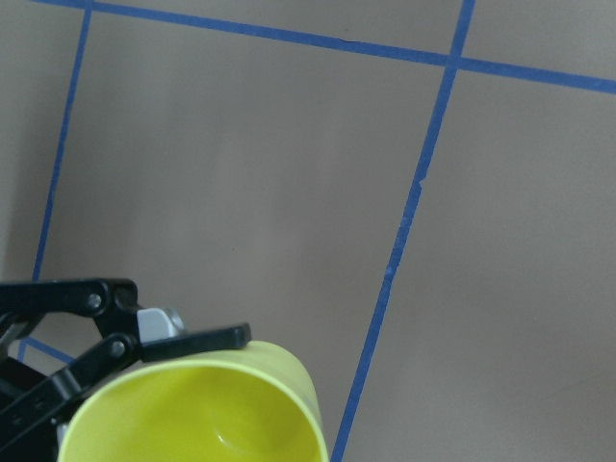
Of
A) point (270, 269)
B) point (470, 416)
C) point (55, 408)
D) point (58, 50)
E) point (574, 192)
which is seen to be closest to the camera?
point (55, 408)

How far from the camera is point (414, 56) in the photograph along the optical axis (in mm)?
378

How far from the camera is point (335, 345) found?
16.03 inches

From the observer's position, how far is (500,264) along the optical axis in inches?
14.24

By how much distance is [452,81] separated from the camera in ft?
1.211

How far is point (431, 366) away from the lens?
38.1cm

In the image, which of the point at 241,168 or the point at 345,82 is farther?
the point at 241,168

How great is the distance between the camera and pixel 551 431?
352 mm

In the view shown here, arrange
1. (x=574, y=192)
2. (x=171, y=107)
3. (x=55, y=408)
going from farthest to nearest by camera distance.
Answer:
(x=171, y=107), (x=574, y=192), (x=55, y=408)

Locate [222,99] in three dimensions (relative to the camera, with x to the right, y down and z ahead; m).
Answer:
(-0.084, -0.128, 0.437)

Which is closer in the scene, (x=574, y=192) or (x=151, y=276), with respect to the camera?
(x=574, y=192)

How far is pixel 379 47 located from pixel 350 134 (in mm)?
78

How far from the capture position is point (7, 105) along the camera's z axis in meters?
0.531

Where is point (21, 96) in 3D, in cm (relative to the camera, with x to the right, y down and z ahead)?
(-33.8, -15.7, 52.2)

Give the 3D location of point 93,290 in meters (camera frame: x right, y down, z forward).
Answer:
(-0.092, 0.026, 0.190)

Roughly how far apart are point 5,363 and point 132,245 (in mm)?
278

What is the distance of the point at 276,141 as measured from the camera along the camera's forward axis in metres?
0.420

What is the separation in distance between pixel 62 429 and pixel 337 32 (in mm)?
364

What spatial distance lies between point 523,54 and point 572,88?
0.150 ft

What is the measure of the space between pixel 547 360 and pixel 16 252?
57.4 centimetres

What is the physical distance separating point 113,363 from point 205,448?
0.051m

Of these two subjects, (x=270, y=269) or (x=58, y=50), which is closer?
(x=270, y=269)

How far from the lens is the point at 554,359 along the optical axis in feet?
1.151
